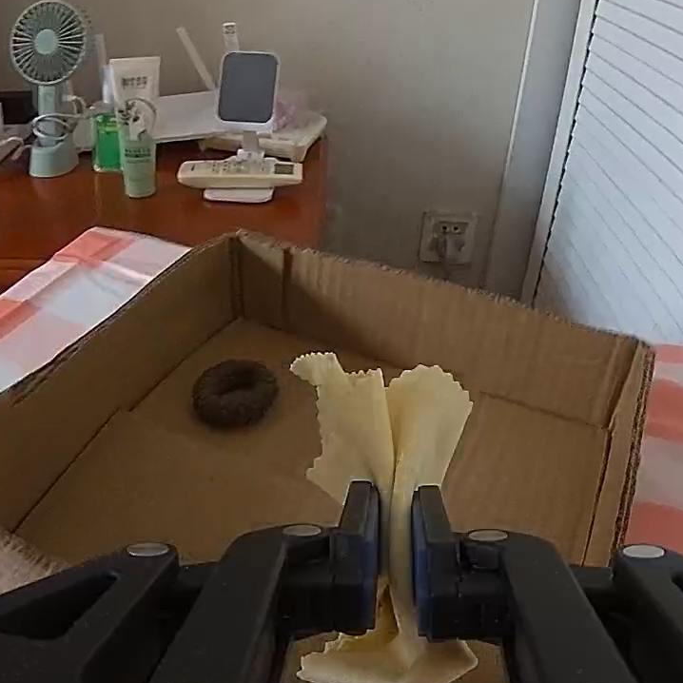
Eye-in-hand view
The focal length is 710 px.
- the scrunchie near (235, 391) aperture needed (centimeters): 5
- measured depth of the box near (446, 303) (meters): 0.39
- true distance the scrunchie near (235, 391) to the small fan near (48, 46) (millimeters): 592
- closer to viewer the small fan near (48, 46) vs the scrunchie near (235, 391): scrunchie
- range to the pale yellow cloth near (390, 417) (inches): 6
